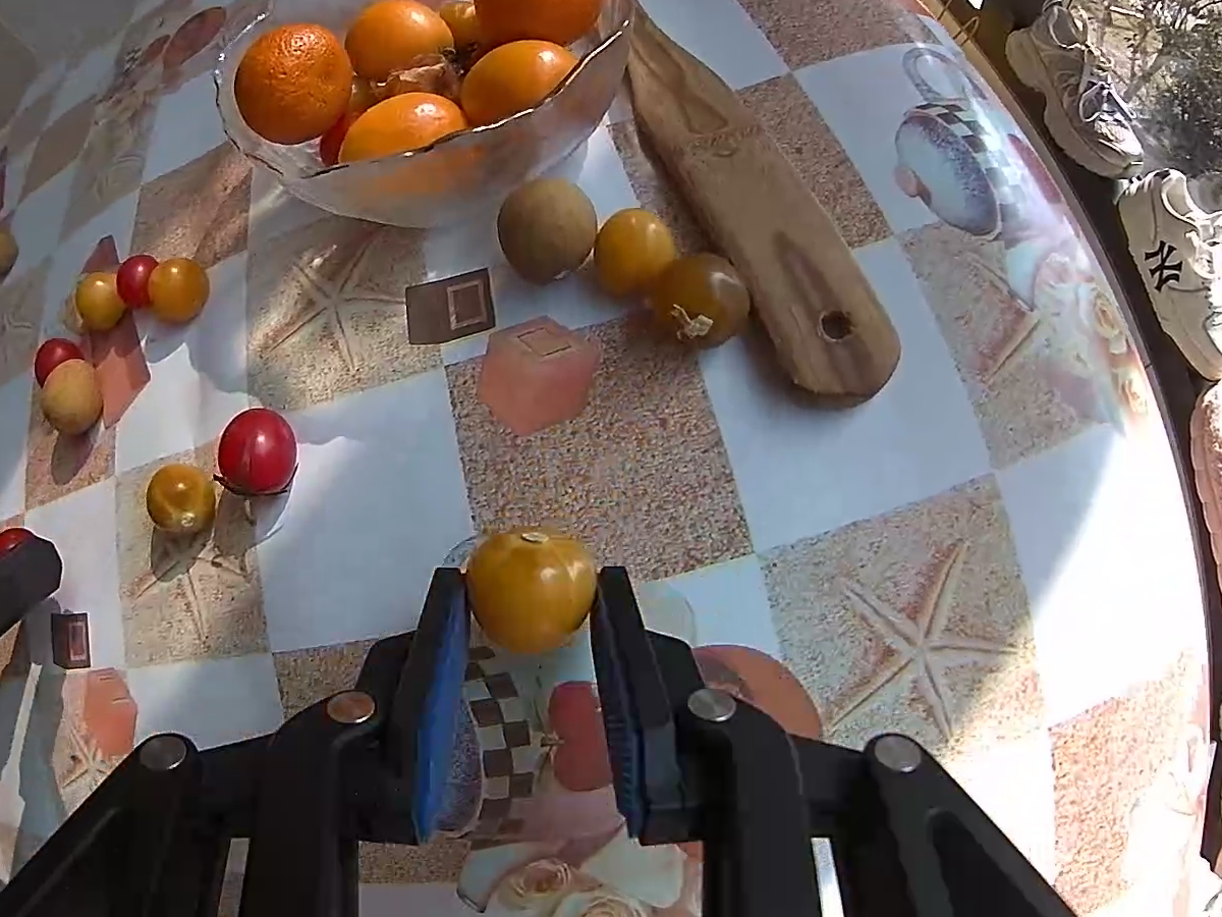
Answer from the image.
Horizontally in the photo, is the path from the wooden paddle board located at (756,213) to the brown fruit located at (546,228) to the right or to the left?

Left

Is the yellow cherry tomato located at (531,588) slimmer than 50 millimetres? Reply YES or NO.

YES

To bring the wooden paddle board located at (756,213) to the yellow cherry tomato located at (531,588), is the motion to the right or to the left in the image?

Left

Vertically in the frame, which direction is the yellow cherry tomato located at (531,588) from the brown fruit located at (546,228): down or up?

Down

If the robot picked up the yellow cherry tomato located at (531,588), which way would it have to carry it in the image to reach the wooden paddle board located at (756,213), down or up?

Up

